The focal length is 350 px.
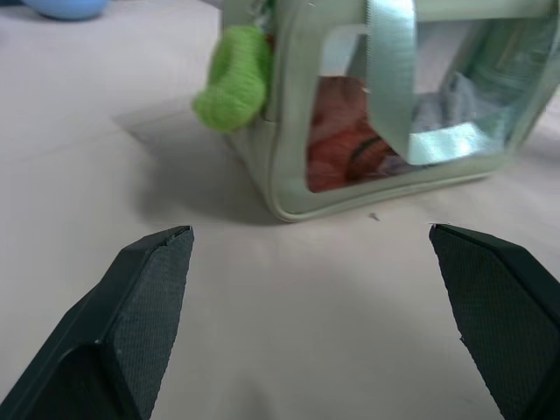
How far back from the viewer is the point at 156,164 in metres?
0.270

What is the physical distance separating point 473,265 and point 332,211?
17.0 cm

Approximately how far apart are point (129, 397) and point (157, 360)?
0.012 m

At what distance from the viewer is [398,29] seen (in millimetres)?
163

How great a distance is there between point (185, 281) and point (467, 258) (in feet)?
0.240

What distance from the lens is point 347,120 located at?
8.27 inches

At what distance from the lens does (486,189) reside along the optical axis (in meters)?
0.298

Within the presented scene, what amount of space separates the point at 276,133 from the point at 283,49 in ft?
0.143

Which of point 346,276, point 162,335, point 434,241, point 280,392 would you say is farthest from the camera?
point 346,276

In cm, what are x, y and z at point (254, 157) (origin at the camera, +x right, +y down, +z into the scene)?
(-1.7, -3.5, 22.2)

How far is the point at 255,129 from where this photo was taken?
0.202 metres

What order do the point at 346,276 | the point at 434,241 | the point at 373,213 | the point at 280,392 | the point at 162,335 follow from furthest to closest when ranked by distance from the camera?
the point at 373,213 → the point at 346,276 → the point at 280,392 → the point at 434,241 → the point at 162,335

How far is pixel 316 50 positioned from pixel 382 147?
0.294 ft

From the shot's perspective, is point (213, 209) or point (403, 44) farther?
point (213, 209)

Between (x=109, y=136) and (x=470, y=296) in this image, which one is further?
(x=109, y=136)

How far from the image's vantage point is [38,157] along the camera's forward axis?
26.1cm

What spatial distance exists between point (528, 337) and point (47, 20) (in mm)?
633

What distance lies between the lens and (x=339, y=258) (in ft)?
0.723

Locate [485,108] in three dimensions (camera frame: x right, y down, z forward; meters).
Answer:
(0.154, -0.078, 0.258)

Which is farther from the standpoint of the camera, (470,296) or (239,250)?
(239,250)

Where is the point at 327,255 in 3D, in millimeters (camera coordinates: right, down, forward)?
(30, 28, 222)

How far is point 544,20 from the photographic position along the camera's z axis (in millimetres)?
223

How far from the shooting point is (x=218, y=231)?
0.226 metres
